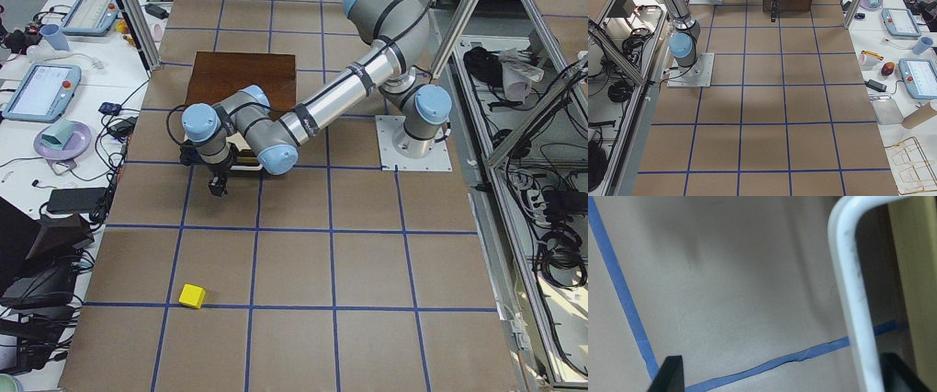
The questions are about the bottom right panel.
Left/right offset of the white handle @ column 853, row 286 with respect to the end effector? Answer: About 26 mm right, I think.
